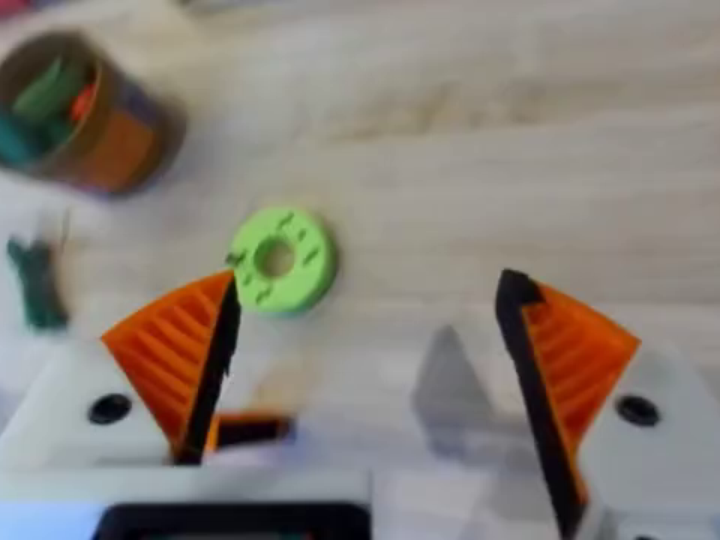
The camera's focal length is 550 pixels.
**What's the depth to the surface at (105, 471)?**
100 mm

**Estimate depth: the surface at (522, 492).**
352 mm

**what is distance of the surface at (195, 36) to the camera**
543 mm

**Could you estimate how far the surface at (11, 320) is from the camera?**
535 mm

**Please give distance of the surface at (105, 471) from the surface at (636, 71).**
419 mm

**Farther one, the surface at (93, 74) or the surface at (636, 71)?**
The surface at (93, 74)

